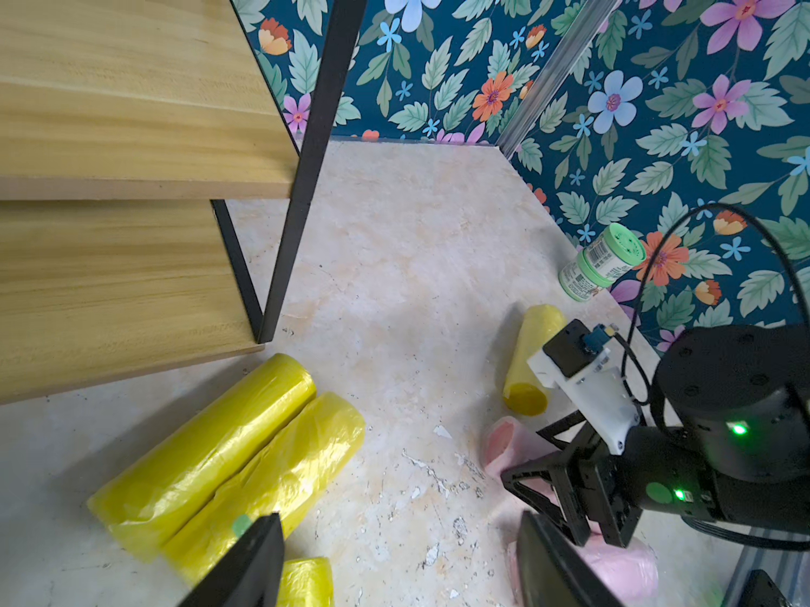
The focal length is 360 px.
> With respect to the gripper, is the yellow roll at (159, 492) located on the left or on the right? Answer in JSON.
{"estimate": "left"}
> How far forward, along the gripper's axis, is the yellow roll at (159, 492) from the tips of the jaws? Give it in cm. Answer in JSON.
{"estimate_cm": 8}
